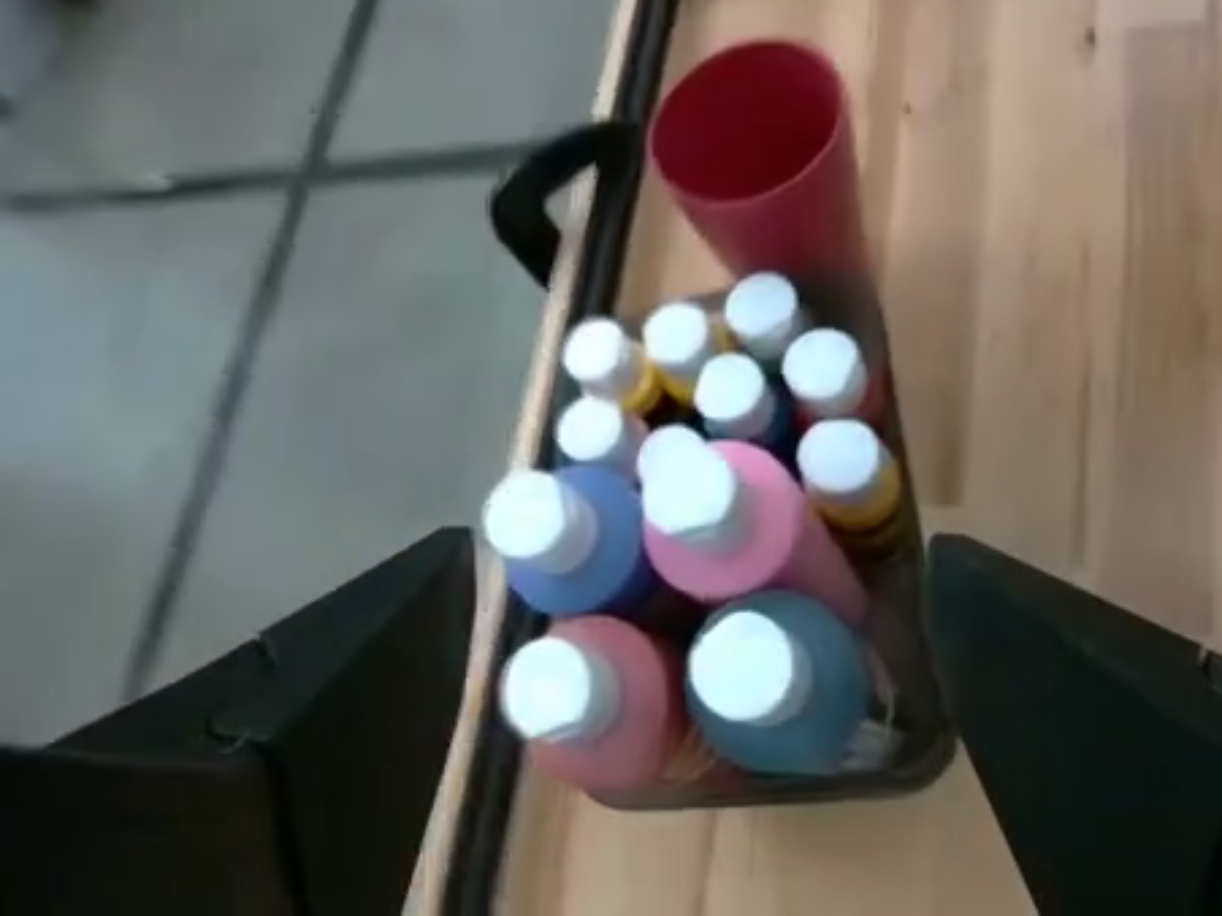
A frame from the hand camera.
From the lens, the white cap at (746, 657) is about 8.6 inches away.
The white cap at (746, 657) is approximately 1.1 inches in width.
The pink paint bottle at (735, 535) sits 9.5 inches from the camera.
